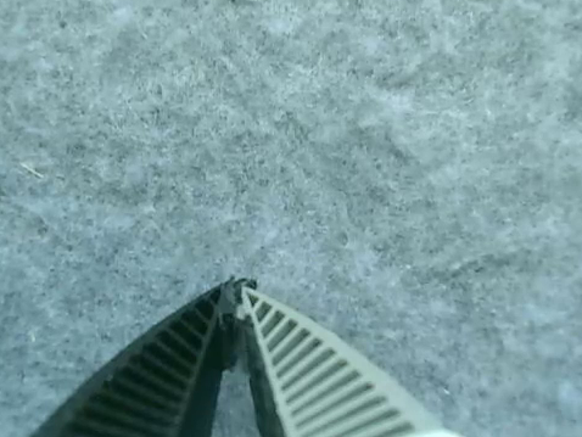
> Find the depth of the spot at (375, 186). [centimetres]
14.3 centimetres
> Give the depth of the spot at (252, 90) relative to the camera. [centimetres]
14.3 centimetres
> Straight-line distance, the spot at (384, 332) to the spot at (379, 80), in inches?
2.6 inches
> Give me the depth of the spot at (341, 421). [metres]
0.085 metres
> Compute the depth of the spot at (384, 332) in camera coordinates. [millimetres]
140 millimetres
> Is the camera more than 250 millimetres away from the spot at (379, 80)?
No
